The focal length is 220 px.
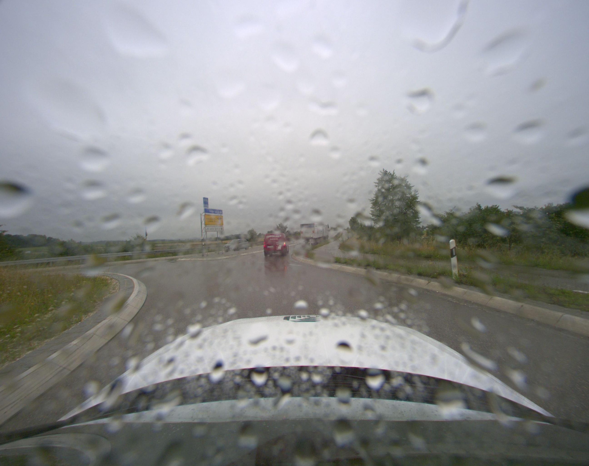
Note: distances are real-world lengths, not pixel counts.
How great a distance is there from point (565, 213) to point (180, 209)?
24719 millimetres

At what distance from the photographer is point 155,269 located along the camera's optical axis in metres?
12.5

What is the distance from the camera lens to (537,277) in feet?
16.2

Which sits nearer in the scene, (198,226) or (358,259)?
(358,259)

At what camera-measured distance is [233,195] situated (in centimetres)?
2148

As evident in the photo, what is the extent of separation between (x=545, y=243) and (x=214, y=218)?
21846 mm

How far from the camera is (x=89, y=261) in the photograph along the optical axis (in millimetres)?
20783

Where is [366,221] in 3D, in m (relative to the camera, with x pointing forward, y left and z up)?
(33.13, -10.25, 1.43)

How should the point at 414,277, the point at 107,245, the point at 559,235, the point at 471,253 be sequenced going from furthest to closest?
the point at 107,245
the point at 559,235
the point at 471,253
the point at 414,277

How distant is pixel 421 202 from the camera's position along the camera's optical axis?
666 inches

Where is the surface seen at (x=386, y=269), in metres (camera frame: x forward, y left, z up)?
(7.87, -3.13, -1.33)

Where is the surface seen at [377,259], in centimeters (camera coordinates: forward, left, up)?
(921, -328, -115)

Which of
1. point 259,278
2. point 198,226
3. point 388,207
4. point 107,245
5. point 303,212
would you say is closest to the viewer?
point 259,278

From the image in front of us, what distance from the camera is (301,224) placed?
38113 millimetres

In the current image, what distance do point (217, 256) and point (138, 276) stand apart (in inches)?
351

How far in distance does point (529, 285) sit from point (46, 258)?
115 ft

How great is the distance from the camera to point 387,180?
1726cm

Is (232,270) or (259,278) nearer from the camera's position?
(259,278)

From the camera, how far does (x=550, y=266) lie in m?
6.58

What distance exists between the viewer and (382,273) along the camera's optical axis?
747cm

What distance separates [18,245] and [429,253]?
38428 mm

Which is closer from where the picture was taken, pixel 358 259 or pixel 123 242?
pixel 358 259

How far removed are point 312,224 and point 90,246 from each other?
29.5 meters
